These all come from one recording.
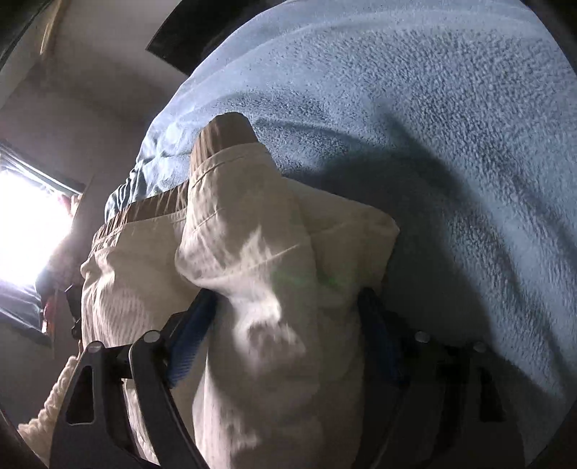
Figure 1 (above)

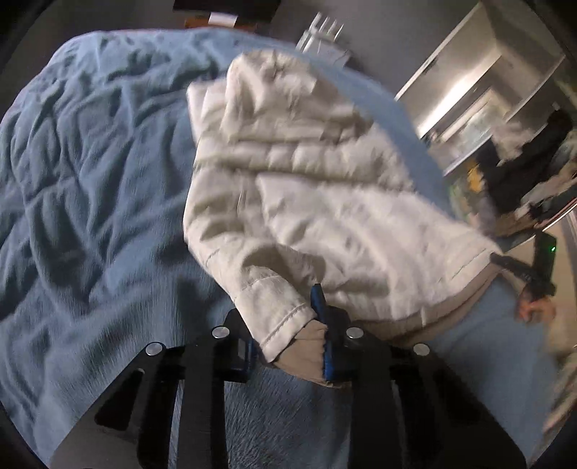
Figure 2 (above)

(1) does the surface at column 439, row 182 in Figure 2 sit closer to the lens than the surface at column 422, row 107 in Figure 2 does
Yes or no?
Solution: yes
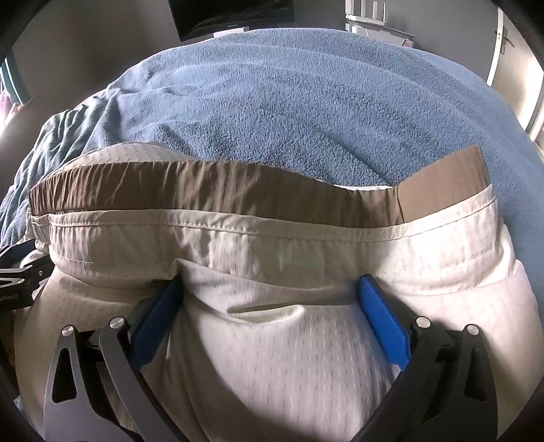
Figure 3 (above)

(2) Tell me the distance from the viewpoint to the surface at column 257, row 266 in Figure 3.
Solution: 0.094 m
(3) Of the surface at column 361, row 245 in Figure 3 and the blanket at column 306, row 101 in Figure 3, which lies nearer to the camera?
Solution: the surface at column 361, row 245 in Figure 3
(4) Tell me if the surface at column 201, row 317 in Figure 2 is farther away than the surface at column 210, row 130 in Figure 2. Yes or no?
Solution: no
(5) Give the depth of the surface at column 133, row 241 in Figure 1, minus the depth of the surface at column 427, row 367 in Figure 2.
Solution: 0.107 m
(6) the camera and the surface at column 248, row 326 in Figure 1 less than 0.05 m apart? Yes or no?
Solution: no
